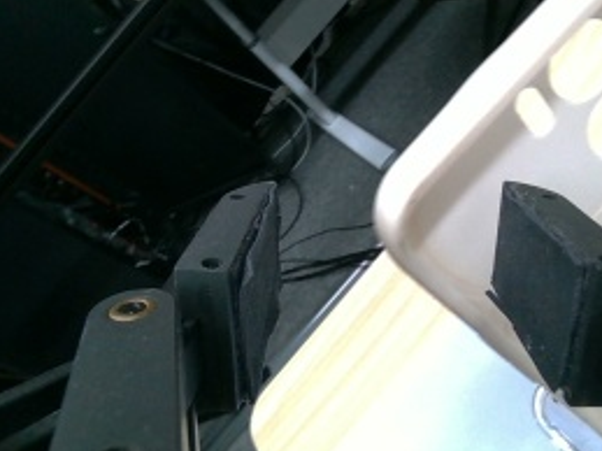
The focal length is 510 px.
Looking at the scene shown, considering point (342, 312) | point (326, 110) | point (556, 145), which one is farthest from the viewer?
point (326, 110)

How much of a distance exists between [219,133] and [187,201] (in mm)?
327

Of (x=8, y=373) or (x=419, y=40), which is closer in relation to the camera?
(x=8, y=373)

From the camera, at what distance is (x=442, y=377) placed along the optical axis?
0.260 meters

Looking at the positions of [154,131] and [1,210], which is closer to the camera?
[1,210]

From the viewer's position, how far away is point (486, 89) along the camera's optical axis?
0.097m

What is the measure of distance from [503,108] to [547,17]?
2.0cm

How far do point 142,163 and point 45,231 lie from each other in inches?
18.73

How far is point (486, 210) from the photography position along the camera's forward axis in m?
0.106

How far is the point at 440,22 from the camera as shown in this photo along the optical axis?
60.40 inches

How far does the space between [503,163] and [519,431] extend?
6.35 inches

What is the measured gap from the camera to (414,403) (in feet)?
0.867

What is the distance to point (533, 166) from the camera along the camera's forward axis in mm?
111

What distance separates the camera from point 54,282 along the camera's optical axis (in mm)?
1263

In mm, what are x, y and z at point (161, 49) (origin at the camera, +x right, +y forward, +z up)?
(-385, 1456, 490)

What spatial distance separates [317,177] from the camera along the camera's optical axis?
1570 millimetres

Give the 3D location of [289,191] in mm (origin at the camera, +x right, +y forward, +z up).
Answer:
(-33, 1636, 108)

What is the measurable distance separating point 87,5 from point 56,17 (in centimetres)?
8.1

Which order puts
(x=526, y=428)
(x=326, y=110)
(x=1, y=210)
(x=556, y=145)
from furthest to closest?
(x=326, y=110), (x=1, y=210), (x=526, y=428), (x=556, y=145)

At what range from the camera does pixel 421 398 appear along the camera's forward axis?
26.2 cm

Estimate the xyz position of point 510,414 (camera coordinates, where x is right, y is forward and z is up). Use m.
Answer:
(0.098, 0.226, -0.089)

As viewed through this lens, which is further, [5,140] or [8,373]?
[5,140]

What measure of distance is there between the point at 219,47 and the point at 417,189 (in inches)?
63.79
